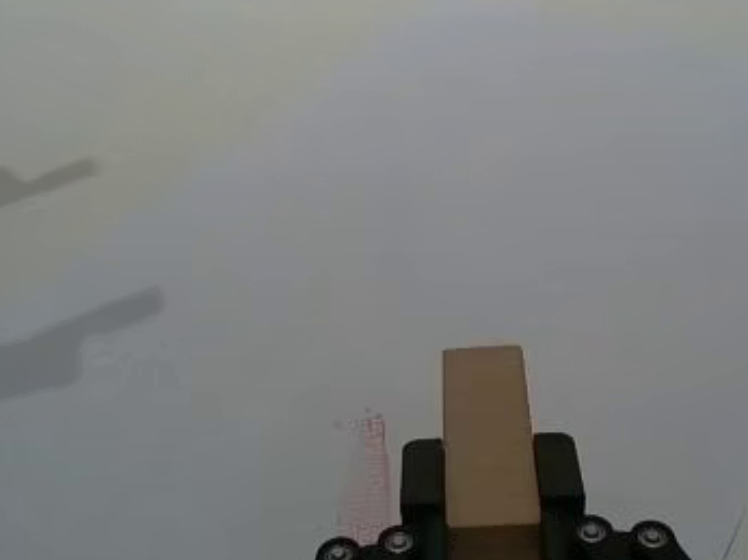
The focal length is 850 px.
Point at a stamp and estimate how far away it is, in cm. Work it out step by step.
Position in the image: (489, 452)
Endpoints: (443, 480), (536, 476)
Apparent span = sqrt((536 - 443)**2 + (480 - 476)**2) = 93 px
Physical span ~ 1.8 cm
Distance = focal length * physical span / apparent span = 850 * 1.8 / 93 = 16.5 cm
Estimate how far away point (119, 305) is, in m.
0.25
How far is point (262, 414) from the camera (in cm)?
21.8
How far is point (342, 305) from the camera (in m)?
0.25
